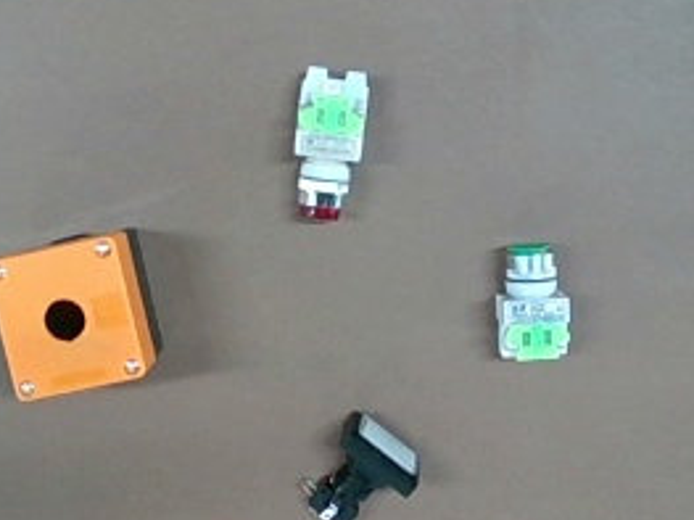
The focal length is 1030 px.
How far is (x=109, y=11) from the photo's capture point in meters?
0.575

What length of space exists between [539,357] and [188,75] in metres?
0.254

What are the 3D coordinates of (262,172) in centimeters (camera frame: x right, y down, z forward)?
(-4.9, -5.0, 58.9)

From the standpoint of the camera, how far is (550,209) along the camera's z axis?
23.44 inches

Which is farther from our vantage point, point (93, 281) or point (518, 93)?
point (518, 93)

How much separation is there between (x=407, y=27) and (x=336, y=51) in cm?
4.2

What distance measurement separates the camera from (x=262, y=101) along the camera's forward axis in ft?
1.916

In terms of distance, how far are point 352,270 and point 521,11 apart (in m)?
0.175

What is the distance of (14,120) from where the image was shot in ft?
1.905

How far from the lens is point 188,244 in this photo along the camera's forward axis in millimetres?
592

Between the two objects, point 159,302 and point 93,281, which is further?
point 159,302

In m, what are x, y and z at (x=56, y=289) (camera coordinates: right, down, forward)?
(-0.154, 0.015, 0.536)

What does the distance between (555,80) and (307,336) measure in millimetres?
204

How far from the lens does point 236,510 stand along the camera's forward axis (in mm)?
612

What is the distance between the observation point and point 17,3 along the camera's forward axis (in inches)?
22.56

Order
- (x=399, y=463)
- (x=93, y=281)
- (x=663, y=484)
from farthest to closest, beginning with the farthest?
(x=663, y=484)
(x=399, y=463)
(x=93, y=281)

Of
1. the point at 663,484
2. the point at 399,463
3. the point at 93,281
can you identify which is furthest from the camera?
the point at 663,484

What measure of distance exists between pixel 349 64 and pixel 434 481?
9.85 inches

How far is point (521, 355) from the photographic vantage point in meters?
0.577

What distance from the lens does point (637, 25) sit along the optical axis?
58.4 centimetres

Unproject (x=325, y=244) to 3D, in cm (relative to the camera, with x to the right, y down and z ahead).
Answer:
(-1.3, -0.9, 59.4)

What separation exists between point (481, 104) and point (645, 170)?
0.102m

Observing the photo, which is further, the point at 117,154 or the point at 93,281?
the point at 117,154
